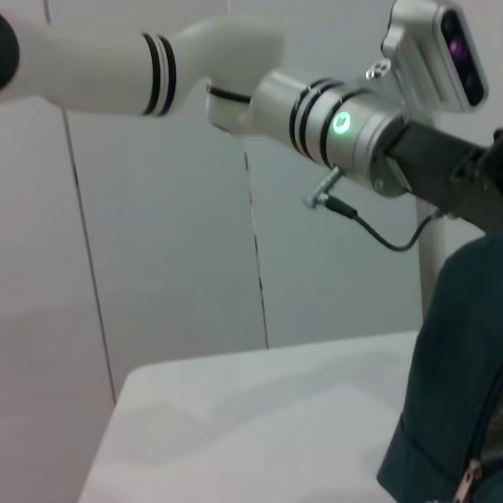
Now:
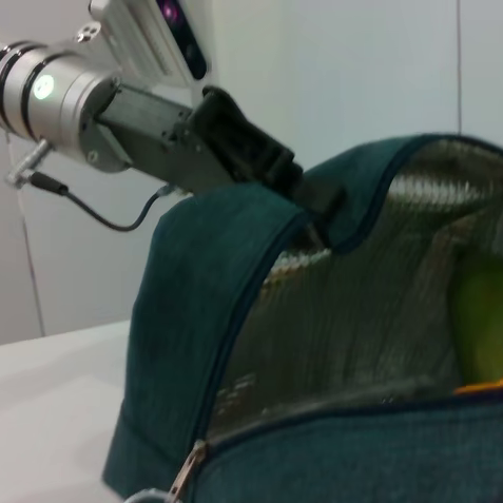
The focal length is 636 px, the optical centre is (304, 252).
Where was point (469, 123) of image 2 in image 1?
out of view
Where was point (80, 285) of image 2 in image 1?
[301, 293]
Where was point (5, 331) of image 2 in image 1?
[237, 330]
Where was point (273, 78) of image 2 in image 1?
out of view
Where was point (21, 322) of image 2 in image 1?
[250, 323]
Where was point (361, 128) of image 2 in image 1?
out of view
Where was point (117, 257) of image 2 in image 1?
[335, 269]
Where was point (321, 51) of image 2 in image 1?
out of view
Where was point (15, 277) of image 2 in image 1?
[247, 283]
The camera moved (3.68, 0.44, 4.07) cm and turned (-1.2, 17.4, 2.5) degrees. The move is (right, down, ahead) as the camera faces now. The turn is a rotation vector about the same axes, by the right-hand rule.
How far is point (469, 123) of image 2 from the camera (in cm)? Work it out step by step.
In image 1: out of view, so can't triangulate
Estimated depth: about 57.6 cm
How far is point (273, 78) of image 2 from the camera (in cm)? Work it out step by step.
In image 1: out of view, so can't triangulate
Estimated depth: about 102.0 cm
